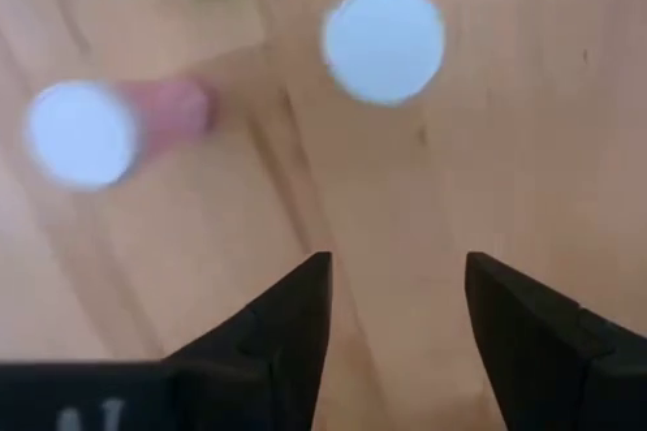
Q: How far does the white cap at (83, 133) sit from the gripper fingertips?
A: 8.2 centimeters
